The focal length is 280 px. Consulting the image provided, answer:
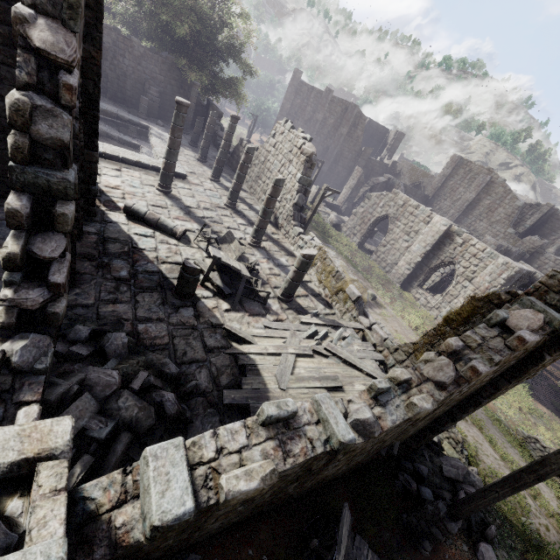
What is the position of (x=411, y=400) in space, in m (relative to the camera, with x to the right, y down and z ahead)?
(2.40, 2.19, 5.10)

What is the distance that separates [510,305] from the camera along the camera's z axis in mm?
6723

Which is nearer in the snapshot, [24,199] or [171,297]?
[24,199]

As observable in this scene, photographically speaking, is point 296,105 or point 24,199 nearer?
point 24,199

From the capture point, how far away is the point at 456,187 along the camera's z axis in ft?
125

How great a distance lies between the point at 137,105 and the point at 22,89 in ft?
82.5

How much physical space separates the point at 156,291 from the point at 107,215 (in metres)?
4.10

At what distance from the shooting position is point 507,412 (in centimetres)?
1447

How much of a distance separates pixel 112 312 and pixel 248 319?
377 cm

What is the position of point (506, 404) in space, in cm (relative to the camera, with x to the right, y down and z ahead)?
(1210, 667, 1498)

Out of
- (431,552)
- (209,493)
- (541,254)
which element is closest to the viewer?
(209,493)

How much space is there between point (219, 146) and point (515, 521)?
28.1m

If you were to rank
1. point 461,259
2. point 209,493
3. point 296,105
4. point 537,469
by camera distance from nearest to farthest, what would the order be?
point 209,493 → point 537,469 → point 461,259 → point 296,105

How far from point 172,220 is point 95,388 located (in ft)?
27.3

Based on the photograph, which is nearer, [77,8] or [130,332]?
[77,8]

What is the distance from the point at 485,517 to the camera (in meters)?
8.74

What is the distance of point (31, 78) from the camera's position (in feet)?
12.4

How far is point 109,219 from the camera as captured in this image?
9.84m

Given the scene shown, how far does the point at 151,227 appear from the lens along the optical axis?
1060cm

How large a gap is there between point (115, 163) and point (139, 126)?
8.69m

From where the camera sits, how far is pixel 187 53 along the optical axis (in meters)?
24.2

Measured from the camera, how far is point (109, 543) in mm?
3000

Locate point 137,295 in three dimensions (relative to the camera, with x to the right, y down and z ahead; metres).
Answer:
(-3.91, 0.42, 7.70)
